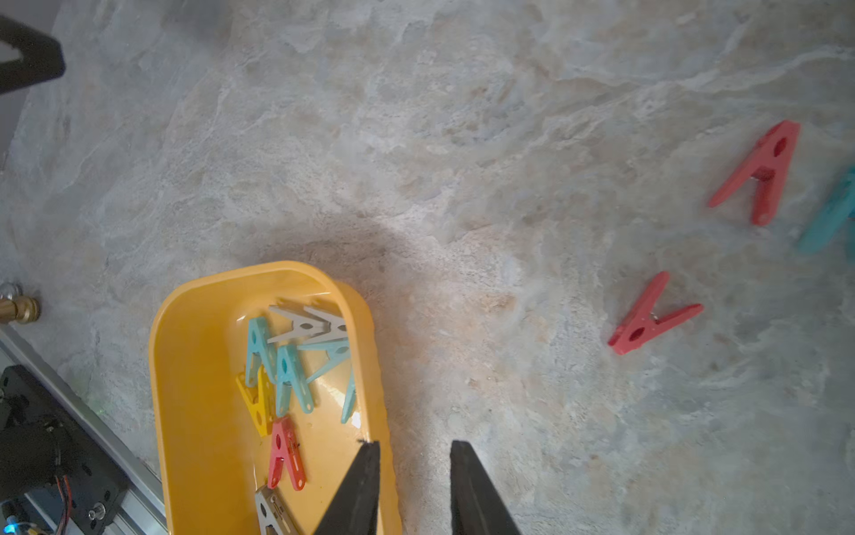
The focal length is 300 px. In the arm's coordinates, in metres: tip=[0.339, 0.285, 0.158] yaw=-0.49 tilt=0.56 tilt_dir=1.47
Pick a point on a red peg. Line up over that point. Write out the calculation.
Red peg: at (283, 439)
Going straight down, the gripper lands at: (458, 363)
Offset right in the image ≈ -0.142 m
Offset up in the image ≈ -0.062 m
Image right, in the arm's axes = (cos(yaw), sin(yaw)) = (cos(-0.49), sin(-0.49)) = (0.882, -0.471)
Image up, in the arm's axes = (-sin(yaw), cos(yaw)) = (0.471, 0.882)
Move = offset right × image right + offset up × image up = -0.142 × (0.882, -0.471) + (-0.062) × (0.471, 0.882) = (-0.154, 0.012) m
New position = tip + move = (0.339, 0.285) + (-0.154, 0.012) = (0.185, 0.297) m
Distance to move = √((-0.154)² + 0.012²) = 0.154 m
Lined up to begin with (within 0.02 m)? 0.154 ≥ 0.02, so no
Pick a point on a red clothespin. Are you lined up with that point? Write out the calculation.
Red clothespin: at (639, 327)
Going straight down, the gripper lands at: (458, 363)
Offset right in the image ≈ 0.118 m
Offset up in the image ≈ 0.029 m
Image right, in the arm's axes = (cos(yaw), sin(yaw)) = (cos(-0.49), sin(-0.49)) = (0.882, -0.471)
Image up, in the arm's axes = (-sin(yaw), cos(yaw)) = (0.471, 0.882)
Move = offset right × image right + offset up × image up = 0.118 × (0.882, -0.471) + 0.029 × (0.471, 0.882) = (0.118, -0.030) m
New position = tip + move = (0.339, 0.285) + (0.118, -0.030) = (0.457, 0.255) m
Distance to move = √(0.118² + (-0.030)²) = 0.122 m
Lined up (within 0.02 m)? 0.122 ≥ 0.02, so no
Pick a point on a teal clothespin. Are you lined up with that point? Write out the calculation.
Teal clothespin: at (289, 380)
Going straight down, the gripper lands at: (458, 363)
Offset right in the image ≈ -0.136 m
Offset up in the image ≈ -0.016 m
Image right, in the arm's axes = (cos(yaw), sin(yaw)) = (cos(-0.49), sin(-0.49)) = (0.882, -0.471)
Image up, in the arm's axes = (-sin(yaw), cos(yaw)) = (0.471, 0.882)
Move = offset right × image right + offset up × image up = -0.136 × (0.882, -0.471) + (-0.016) × (0.471, 0.882) = (-0.127, 0.050) m
New position = tip + move = (0.339, 0.285) + (-0.127, 0.050) = (0.212, 0.335) m
Distance to move = √((-0.127)² + 0.050²) = 0.136 m
Lined up (within 0.02 m)? 0.136 ≥ 0.02, so no
